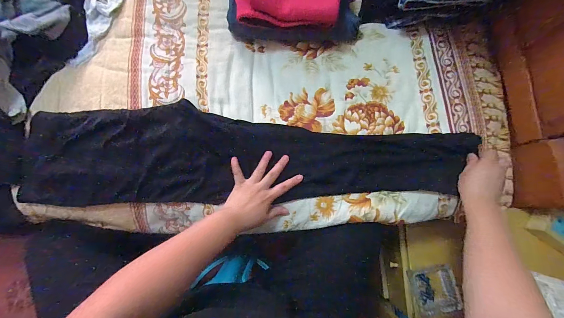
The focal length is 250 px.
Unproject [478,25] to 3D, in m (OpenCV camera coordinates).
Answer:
(0.410, -0.277, 0.517)

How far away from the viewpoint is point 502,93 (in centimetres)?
51.2

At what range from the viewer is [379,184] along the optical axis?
479mm

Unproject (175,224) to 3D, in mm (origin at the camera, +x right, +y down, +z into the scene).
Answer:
(-221, 135, 519)

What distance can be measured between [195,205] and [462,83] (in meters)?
0.593

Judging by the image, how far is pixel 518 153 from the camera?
506 mm

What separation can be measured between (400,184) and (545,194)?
27.2cm

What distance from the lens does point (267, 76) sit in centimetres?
53.3

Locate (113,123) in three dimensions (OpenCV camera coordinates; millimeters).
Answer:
(-343, -73, 510)

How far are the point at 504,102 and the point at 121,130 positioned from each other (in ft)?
2.589

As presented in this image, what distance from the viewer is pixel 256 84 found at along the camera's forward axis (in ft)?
1.739

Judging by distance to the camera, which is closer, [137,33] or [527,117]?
[527,117]

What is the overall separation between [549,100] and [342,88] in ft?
1.205

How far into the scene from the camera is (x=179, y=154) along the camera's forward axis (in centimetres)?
48.7

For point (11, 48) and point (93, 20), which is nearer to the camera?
point (11, 48)

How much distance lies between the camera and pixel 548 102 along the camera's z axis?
450 mm

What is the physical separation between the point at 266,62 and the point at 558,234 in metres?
0.661

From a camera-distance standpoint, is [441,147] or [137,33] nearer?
[441,147]

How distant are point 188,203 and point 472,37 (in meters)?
0.681

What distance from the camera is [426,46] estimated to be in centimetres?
53.3

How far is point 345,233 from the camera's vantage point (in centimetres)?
58.8
